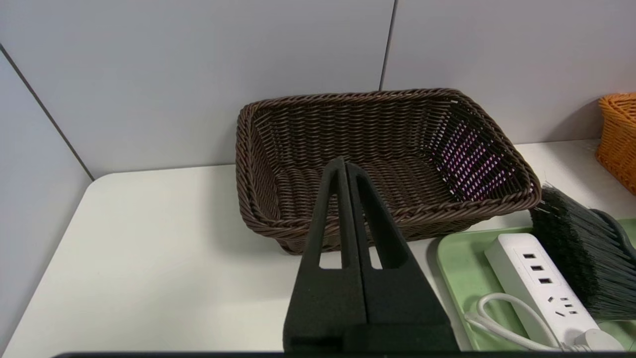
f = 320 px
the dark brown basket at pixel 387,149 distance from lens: 46 cm
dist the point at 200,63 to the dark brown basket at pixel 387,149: 27 cm
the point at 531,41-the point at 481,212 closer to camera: The point at 481,212
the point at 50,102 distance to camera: 37 cm
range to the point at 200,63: 36 cm
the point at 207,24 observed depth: 33 cm
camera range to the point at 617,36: 40 cm
